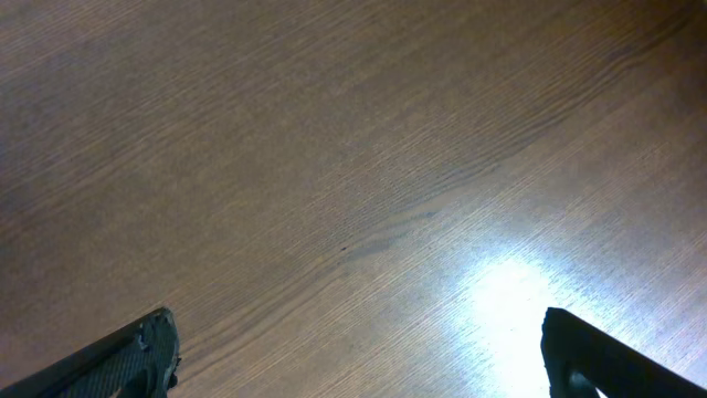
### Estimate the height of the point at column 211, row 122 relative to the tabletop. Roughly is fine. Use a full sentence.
The point at column 211, row 122 is 0 millimeters above the tabletop.

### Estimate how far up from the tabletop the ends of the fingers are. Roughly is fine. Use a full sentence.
The fingertips are 213 millimeters off the tabletop.

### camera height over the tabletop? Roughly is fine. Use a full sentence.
The lens's height over the tabletop is 308 millimeters.

